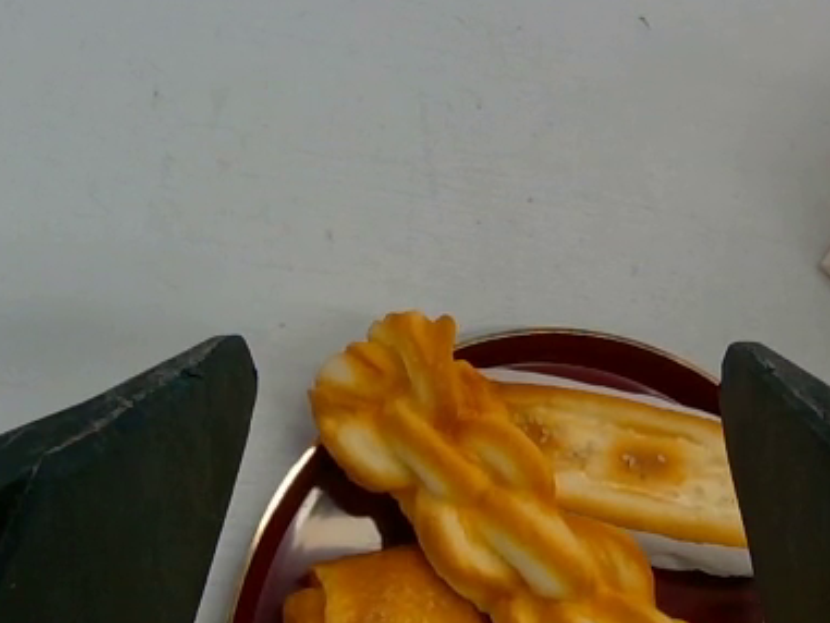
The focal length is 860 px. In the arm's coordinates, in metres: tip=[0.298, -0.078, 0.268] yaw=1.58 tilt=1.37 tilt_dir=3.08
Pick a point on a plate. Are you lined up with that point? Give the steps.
Plate: at (319, 517)
Where the gripper would land if lowered vertically: (309, 551)
Error right in the picture ~ 0.002 m
Error up in the picture ~ 0.015 m
Picture right, in the arm's axes = (cos(yaw), sin(yaw)) = (cos(1.58), sin(1.58)) = (-0.009, 1.000)
Picture up, in the arm's axes = (-sin(yaw), cos(yaw)) = (-1.000, -0.009)
Move = error right * picture right + error up * picture up = 0.002 * (-0.009, 1.000) + 0.015 * (-1.000, -0.009) = (-0.015, 0.002) m
Target = tip + move = (0.298, -0.078) + (-0.015, 0.002) = (0.283, -0.076) m
Distance to move = sqrt((-0.015)**2 + 0.002**2) = 0.015 m
Lined up (within 0.02 m)? 0.015 < 0.02, so yes
